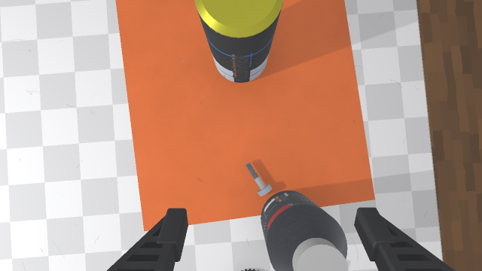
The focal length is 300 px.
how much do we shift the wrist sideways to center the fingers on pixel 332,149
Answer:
right 77 mm
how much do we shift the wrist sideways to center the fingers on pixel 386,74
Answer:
right 133 mm
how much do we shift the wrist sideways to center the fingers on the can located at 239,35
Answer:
left 14 mm
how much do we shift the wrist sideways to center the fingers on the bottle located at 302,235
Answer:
right 26 mm
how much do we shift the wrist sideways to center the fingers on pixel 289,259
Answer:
right 18 mm
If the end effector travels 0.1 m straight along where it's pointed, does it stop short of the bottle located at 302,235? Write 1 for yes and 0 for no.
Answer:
0
